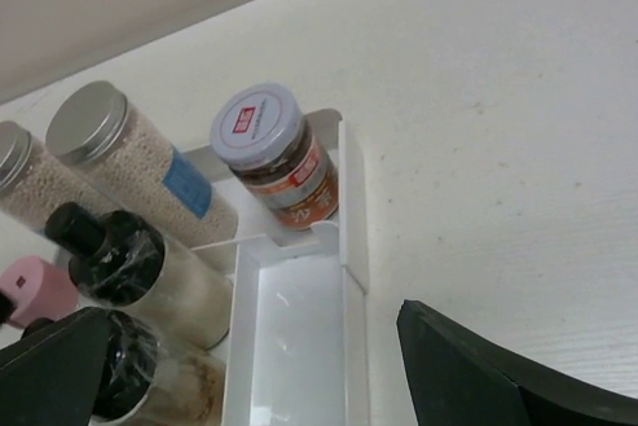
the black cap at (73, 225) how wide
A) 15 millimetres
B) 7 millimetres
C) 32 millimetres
C

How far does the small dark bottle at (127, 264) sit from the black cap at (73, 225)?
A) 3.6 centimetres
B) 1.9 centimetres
A

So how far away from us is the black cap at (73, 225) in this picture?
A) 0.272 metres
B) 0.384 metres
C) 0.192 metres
A

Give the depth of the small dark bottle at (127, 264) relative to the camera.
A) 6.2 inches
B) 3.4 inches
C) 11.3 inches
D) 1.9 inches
C

